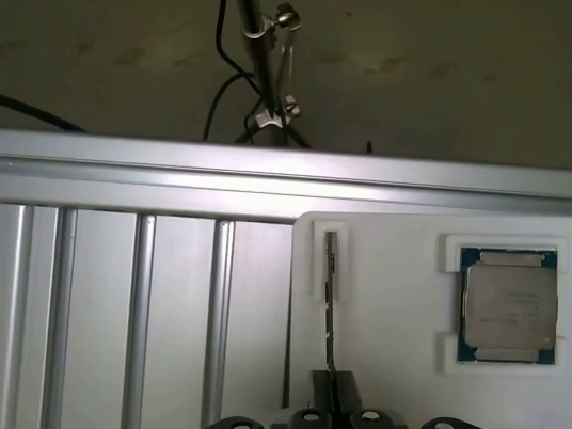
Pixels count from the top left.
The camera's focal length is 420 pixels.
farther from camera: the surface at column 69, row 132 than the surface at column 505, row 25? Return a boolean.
False
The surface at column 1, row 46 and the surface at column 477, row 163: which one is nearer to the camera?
The surface at column 477, row 163.
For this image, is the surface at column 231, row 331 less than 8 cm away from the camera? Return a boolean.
False
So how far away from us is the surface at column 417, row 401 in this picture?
19.1 cm.
